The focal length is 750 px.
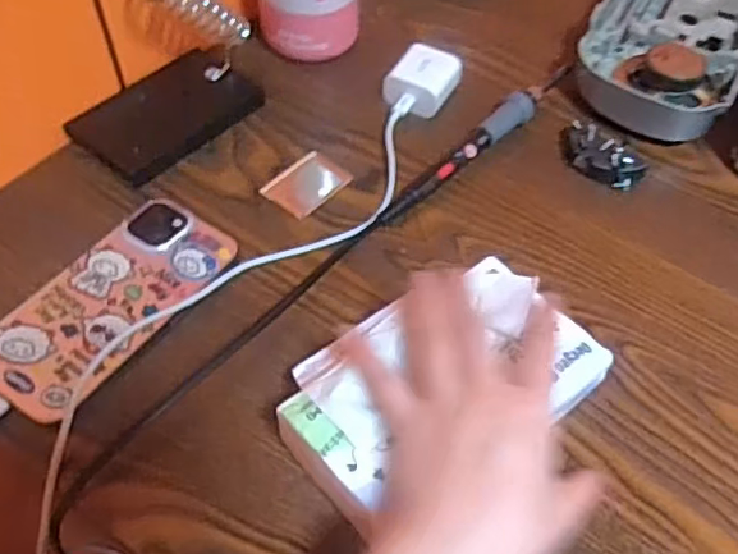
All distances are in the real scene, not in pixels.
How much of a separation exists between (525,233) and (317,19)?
0.211m

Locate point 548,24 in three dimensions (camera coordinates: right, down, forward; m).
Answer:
(0.148, -0.207, 0.610)

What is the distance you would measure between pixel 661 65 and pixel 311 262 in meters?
0.279

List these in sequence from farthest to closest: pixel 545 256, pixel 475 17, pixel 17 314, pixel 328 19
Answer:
pixel 475 17, pixel 328 19, pixel 545 256, pixel 17 314

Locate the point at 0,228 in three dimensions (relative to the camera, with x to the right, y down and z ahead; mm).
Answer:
(-217, -29, 464)

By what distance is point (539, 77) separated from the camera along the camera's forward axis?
22.45 inches

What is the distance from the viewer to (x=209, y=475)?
0.377m

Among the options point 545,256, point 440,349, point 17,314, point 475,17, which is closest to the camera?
point 440,349

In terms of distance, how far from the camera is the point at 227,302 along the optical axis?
17.22 inches

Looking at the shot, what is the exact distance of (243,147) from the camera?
1.684ft

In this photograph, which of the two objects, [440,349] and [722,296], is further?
[722,296]

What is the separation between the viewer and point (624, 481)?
0.377 m

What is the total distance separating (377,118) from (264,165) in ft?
0.296

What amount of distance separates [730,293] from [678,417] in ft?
0.328

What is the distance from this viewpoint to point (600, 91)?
0.524 meters

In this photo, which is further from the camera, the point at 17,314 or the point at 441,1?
the point at 441,1

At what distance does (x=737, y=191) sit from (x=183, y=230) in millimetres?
368

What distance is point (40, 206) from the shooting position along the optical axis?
0.471 m

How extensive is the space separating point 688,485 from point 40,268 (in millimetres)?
382

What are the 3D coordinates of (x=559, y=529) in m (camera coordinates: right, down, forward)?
(0.079, 0.104, 0.302)

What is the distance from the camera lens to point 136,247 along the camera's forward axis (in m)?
0.448

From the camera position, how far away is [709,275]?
0.458 m

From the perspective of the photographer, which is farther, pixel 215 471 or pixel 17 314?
pixel 17 314
